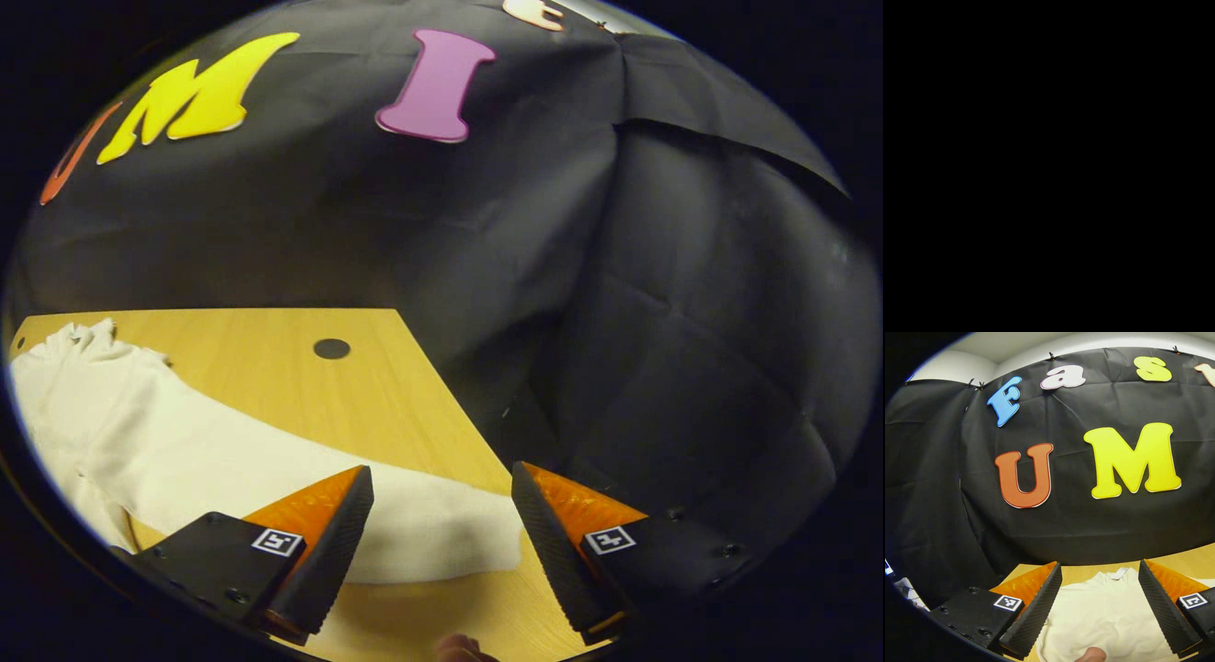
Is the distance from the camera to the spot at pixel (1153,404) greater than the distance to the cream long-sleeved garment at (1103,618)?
Yep
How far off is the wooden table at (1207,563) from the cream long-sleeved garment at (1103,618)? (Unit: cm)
45.8
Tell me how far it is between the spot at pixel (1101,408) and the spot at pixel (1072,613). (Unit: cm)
83.6
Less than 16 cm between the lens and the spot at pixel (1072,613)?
Nope
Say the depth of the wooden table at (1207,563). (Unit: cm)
31.9
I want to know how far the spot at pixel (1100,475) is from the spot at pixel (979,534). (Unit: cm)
74.7
